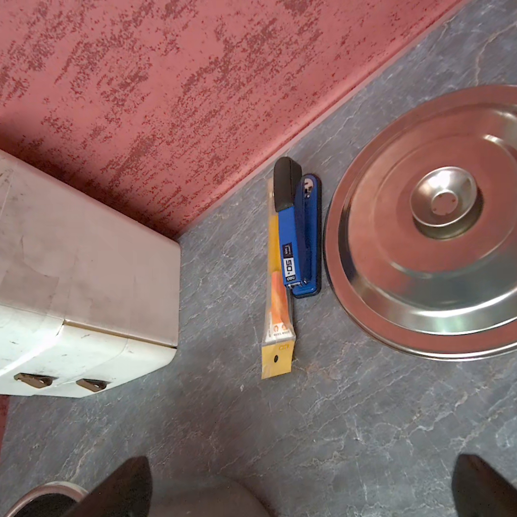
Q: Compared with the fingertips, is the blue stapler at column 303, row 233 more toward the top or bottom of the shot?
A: The blue stapler at column 303, row 233 is nearer the top of the shot than the fingertips.
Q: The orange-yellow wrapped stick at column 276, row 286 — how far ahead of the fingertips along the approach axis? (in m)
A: Around 0.286 m forward.
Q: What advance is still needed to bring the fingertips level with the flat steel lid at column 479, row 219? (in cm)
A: 22.1 cm along the approach axis.
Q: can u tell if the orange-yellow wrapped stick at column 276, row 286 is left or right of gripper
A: Hmm, left.
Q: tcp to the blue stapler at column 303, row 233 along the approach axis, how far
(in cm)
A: 29.6 cm forward.
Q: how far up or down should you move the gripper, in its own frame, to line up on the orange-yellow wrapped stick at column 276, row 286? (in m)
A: Move 0.084 m down.
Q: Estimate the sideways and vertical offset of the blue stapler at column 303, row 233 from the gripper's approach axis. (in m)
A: It's 0.004 m right and 0.027 m down.
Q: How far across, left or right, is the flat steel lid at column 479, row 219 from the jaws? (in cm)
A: 15.7 cm right, approximately.
